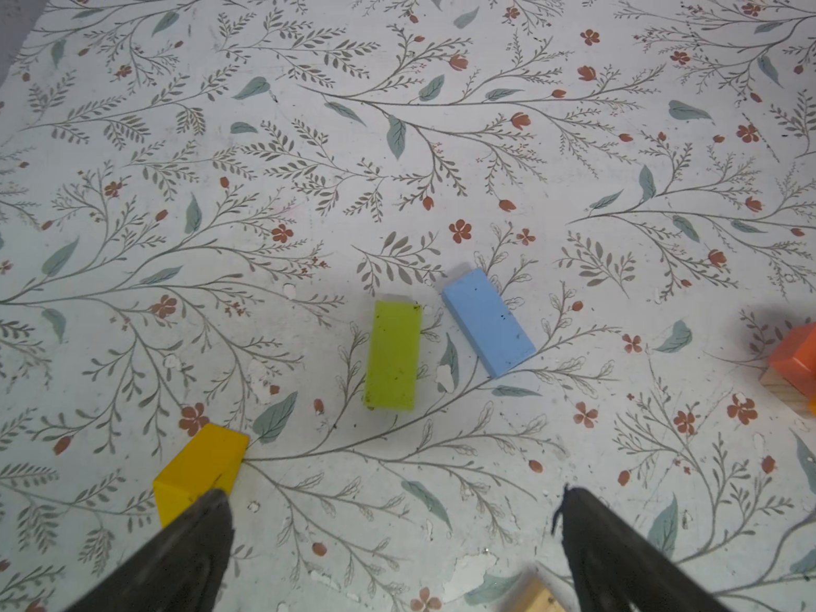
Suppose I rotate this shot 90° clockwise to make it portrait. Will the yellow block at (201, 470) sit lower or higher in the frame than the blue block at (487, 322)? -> higher
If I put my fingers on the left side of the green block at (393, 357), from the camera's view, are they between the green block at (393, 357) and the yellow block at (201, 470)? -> yes
